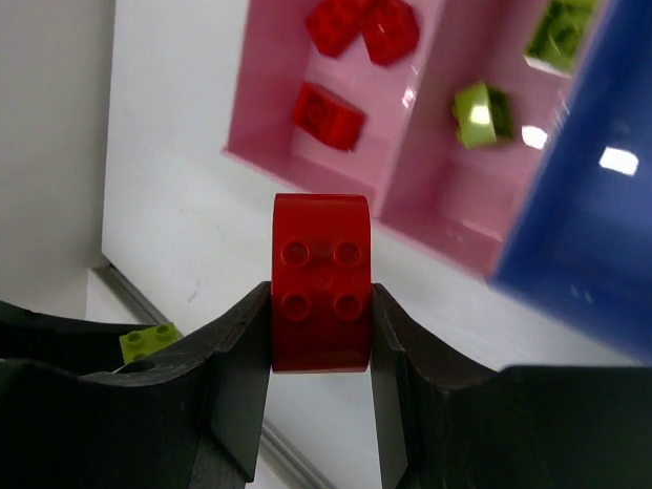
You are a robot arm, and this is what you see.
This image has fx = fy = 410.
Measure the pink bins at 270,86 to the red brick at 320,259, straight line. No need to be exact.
About 24 centimeters.
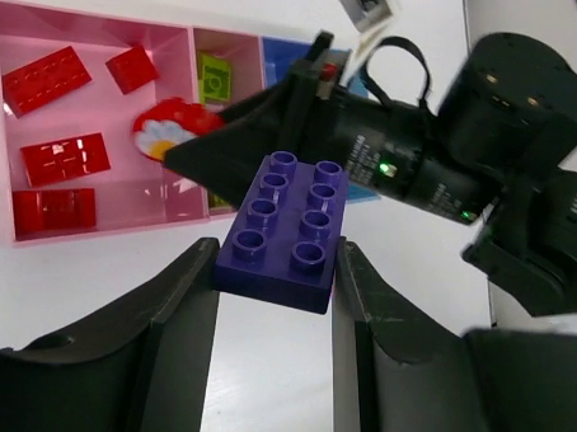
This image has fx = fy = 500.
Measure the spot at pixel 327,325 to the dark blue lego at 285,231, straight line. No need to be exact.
About 48 centimeters.
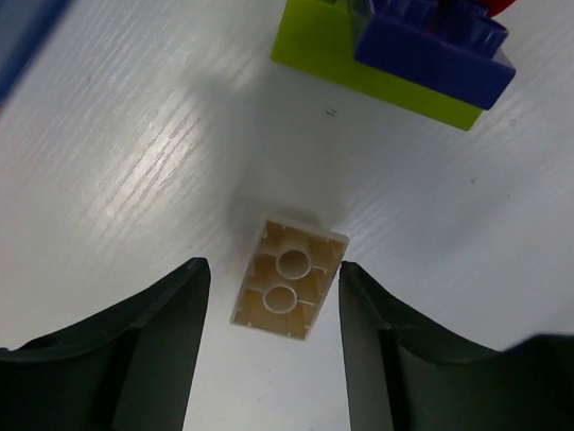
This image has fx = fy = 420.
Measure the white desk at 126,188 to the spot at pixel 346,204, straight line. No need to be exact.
About 9 centimeters.
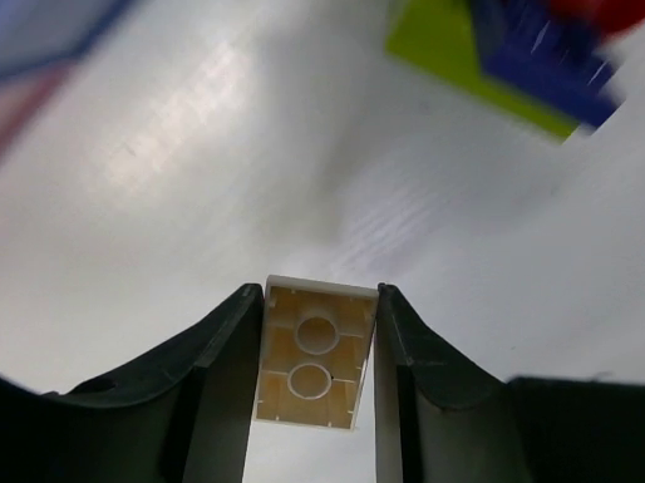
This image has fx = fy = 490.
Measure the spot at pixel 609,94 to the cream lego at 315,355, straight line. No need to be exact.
About 10 centimeters.
